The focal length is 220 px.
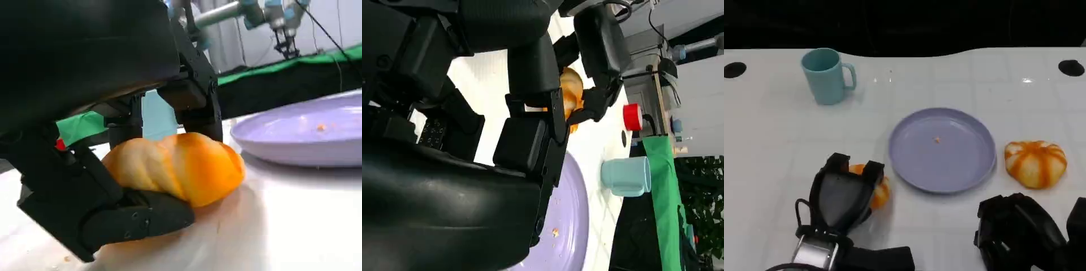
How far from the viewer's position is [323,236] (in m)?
0.10

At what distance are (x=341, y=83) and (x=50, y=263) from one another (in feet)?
2.85

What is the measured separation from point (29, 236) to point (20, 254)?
0.03 meters

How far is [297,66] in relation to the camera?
74.4 centimetres

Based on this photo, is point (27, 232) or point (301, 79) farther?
point (301, 79)

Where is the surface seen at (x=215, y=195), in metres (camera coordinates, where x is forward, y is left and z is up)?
(0.125, -0.018, -0.034)

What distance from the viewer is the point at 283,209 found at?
0.12 metres

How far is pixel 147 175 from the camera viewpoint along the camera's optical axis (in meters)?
0.10

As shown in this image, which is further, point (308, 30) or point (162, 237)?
point (308, 30)

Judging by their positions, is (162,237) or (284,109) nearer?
(162,237)

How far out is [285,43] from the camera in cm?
114.0

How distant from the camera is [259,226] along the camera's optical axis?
0.11 metres

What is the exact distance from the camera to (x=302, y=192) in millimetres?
133

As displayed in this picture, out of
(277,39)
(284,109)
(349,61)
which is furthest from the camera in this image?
(277,39)

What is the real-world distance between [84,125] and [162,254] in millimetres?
945

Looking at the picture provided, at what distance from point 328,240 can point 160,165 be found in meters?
0.08

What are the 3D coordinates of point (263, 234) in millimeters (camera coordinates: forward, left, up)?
(107, -38, -48)

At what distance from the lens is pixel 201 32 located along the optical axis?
1288 millimetres

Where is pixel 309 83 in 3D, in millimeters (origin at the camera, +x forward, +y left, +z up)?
(735, -418, 176)

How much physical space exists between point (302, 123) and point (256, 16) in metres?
1.05

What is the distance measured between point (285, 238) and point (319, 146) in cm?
6.2

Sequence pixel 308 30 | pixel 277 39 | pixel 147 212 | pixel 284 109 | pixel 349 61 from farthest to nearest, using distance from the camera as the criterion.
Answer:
1. pixel 308 30
2. pixel 277 39
3. pixel 349 61
4. pixel 284 109
5. pixel 147 212

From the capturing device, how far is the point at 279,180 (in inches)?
6.16
